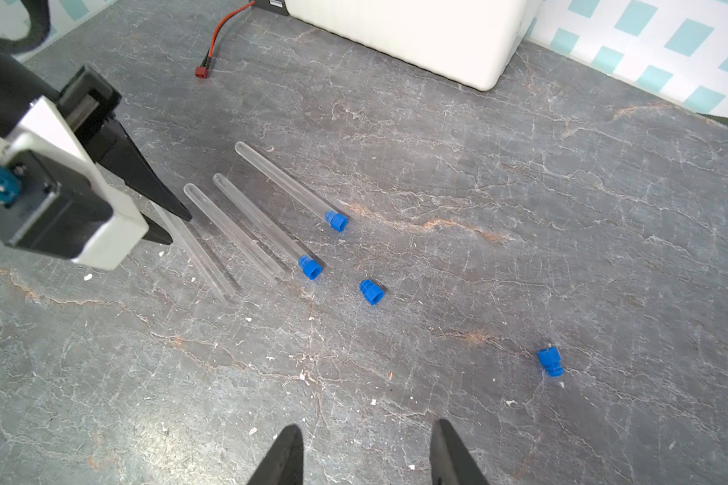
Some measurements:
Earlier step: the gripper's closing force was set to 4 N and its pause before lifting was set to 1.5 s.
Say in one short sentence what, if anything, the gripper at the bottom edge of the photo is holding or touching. It is not holding or touching anything.
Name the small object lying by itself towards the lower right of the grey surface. It is a small blue cap.
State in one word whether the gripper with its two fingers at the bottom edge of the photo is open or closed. Open
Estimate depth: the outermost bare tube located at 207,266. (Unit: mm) 311 millimeters
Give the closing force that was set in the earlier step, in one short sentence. The closing force was set to 4 N.
